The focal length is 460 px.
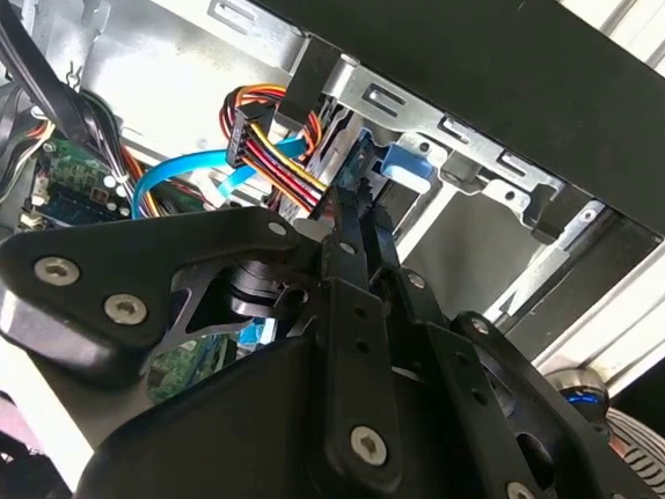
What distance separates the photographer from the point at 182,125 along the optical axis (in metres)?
0.303

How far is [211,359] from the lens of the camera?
1.164 feet

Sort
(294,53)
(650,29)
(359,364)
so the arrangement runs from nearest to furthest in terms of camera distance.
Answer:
(359,364) < (294,53) < (650,29)

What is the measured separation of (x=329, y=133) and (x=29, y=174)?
231 mm

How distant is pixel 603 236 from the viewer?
152 mm

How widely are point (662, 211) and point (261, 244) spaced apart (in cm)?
12.7

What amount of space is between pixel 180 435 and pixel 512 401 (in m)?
0.076

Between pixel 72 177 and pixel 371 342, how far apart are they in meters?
0.291

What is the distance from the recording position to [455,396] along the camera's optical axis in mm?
83

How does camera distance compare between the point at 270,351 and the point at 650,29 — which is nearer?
the point at 270,351

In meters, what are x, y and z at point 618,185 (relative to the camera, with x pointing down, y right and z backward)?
(-0.019, 0.087, -0.140)

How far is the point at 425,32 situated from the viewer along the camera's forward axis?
116mm

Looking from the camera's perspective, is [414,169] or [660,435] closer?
[414,169]

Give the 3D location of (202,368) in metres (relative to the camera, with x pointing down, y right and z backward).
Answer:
(0.098, -0.107, -0.373)

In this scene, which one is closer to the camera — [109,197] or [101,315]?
[101,315]

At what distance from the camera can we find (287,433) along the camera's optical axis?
0.068 metres

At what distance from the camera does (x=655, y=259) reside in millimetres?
369

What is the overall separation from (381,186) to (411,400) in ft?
0.299

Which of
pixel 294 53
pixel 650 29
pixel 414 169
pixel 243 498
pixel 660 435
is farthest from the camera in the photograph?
pixel 660 435

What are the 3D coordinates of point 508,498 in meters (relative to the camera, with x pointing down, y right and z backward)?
(0.036, 0.025, -0.066)

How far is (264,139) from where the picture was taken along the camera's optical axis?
0.503 ft

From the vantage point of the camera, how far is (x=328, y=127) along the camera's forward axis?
8.08 inches

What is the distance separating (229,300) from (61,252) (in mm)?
41
